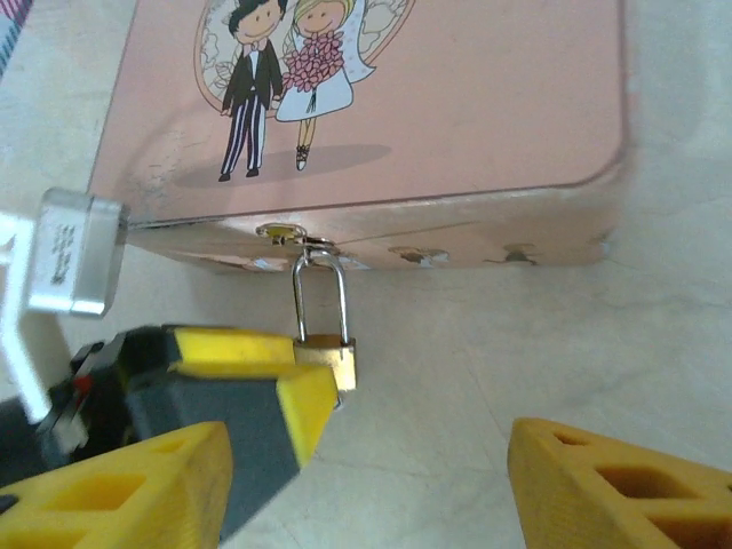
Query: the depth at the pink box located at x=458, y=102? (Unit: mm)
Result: 146 millimetres
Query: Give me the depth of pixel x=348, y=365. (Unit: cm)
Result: 22.0 centimetres
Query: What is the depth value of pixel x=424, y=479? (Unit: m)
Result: 0.206 metres
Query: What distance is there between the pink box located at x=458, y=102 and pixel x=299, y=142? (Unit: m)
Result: 0.062 metres
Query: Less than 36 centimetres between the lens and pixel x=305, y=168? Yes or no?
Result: Yes
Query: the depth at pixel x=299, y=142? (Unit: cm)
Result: 17.4 centimetres
